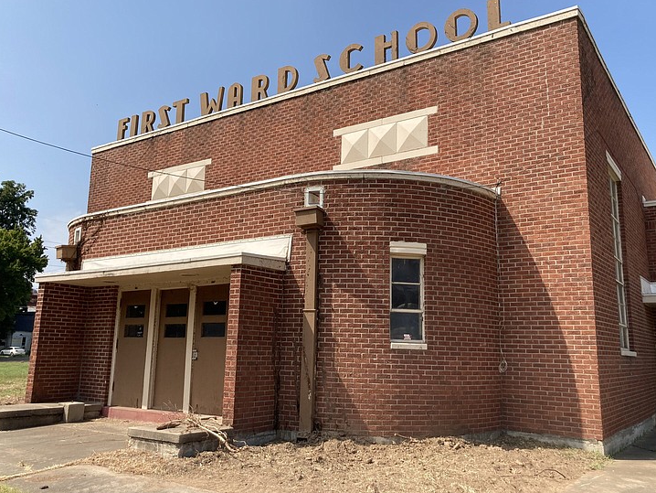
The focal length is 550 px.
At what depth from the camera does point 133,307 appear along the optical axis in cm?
1179

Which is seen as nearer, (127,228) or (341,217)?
(341,217)

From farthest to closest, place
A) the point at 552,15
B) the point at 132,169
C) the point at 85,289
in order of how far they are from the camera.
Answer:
the point at 132,169, the point at 85,289, the point at 552,15

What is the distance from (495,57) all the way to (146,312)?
885 cm

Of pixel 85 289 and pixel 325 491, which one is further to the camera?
pixel 85 289

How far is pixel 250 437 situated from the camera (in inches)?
338

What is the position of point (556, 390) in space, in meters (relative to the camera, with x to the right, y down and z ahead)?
(3.82, 2.39, 9.16)

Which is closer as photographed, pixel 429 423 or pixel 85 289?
pixel 429 423

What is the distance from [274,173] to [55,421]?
23.7ft

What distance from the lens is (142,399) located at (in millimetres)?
11031

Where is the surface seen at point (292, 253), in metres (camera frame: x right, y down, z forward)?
(-0.62, 0.13, 9.65)

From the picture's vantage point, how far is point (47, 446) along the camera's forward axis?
8348mm

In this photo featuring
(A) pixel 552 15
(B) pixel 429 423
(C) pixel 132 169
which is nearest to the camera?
(B) pixel 429 423

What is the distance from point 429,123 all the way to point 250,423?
7057mm

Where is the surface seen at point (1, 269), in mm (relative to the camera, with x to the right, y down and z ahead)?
(-24726, 1724, 41858)

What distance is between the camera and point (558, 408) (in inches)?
358

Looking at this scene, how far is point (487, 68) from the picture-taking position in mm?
11093

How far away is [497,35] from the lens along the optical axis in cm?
1104

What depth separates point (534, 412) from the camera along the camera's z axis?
30.5 feet

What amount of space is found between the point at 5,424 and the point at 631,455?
35.4ft

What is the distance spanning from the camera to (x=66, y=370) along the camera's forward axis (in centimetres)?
1187

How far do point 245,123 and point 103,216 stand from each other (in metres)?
4.46

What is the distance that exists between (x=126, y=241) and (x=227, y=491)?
7296 mm
